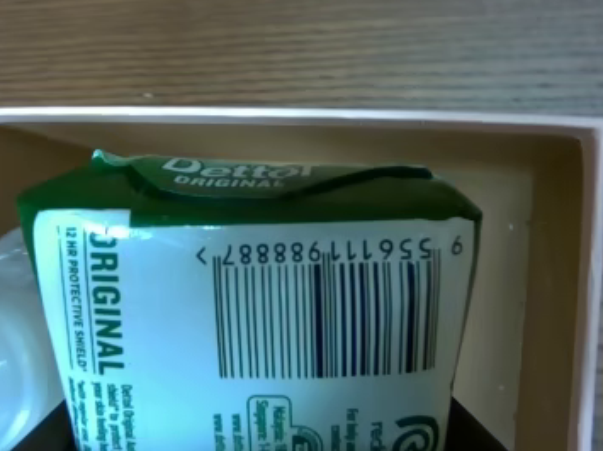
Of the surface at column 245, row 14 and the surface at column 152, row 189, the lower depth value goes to the surface at column 152, row 189.
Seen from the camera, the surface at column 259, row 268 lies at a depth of 0.06 metres.
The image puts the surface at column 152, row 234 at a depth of 0.06 metres.
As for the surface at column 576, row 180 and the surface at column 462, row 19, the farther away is the surface at column 462, row 19.
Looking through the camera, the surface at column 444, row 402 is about 0.07 metres away.
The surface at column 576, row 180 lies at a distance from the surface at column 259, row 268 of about 0.10 metres.
